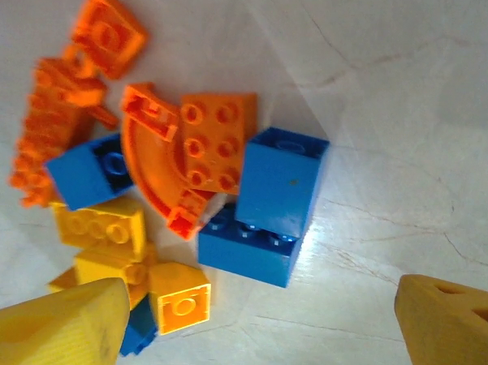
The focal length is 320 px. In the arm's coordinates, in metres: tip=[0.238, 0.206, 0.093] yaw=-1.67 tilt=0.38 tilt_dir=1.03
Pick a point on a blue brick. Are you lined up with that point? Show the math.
Blue brick: at (253, 253)
Where the gripper would land: (299, 222)
Gap right in the picture: about -0.022 m
Gap up in the picture: about -0.020 m
Picture right, in the arm's axes = (cos(yaw), sin(yaw)) = (cos(-1.67), sin(-1.67)) = (-0.099, -0.995)
Picture up, in the arm's axes = (-sin(yaw), cos(yaw)) = (0.995, -0.099)
Move = gap right * picture right + gap up * picture up = -0.022 * (-0.099, -0.995) + (-0.020) * (0.995, -0.099) = (-0.018, 0.024) m
Target = tip + move = (0.238, 0.206) + (-0.018, 0.024) = (0.220, 0.230) m
Length of the move = sqrt((-0.018)^2 + 0.024^2) = 0.030 m
Lined up (within 0.02 m)? 0.030 >= 0.02, so no
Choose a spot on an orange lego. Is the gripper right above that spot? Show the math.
Orange lego: at (219, 122)
Where the gripper would land: (299, 222)
Gap right in the picture: about -0.038 m
Gap up in the picture: about 0.041 m
Picture right, in the arm's axes = (cos(yaw), sin(yaw)) = (cos(-1.67), sin(-1.67)) = (-0.099, -0.995)
Picture up, in the arm's axes = (-sin(yaw), cos(yaw)) = (0.995, -0.099)
Move = gap right * picture right + gap up * picture up = -0.038 * (-0.099, -0.995) + 0.041 * (0.995, -0.099) = (0.045, 0.034) m
Target = tip + move = (0.238, 0.206) + (0.045, 0.034) = (0.283, 0.240) m
Length of the move = sqrt(0.045^2 + 0.034^2) = 0.056 m
Lined up (within 0.02 m)? 0.056 >= 0.02, so no
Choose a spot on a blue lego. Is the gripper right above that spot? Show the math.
Blue lego: at (91, 176)
Where the gripper would land: (299, 222)
Gap right in the picture: about -0.113 m
Gap up in the picture: about 0.011 m
Picture right, in the arm's axes = (cos(yaw), sin(yaw)) = (cos(-1.67), sin(-1.67)) = (-0.099, -0.995)
Picture up, in the arm's axes = (-sin(yaw), cos(yaw)) = (0.995, -0.099)
Move = gap right * picture right + gap up * picture up = -0.113 * (-0.099, -0.995) + 0.011 * (0.995, -0.099) = (0.022, 0.111) m
Target = tip + move = (0.238, 0.206) + (0.022, 0.111) = (0.260, 0.317) m
Length of the move = sqrt(0.022^2 + 0.111^2) = 0.113 m
Lined up (within 0.02 m)? 0.113 >= 0.02, so no
